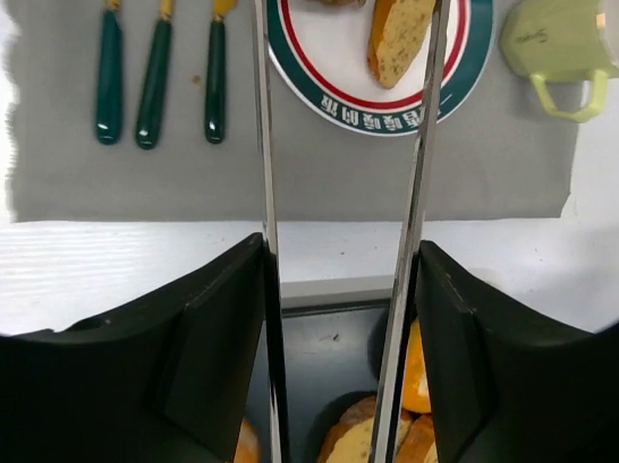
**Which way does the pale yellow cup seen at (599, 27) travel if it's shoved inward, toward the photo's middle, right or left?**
Left.

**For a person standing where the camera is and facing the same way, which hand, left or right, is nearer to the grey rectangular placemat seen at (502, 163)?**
Right.

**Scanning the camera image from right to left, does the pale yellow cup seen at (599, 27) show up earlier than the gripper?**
Yes.

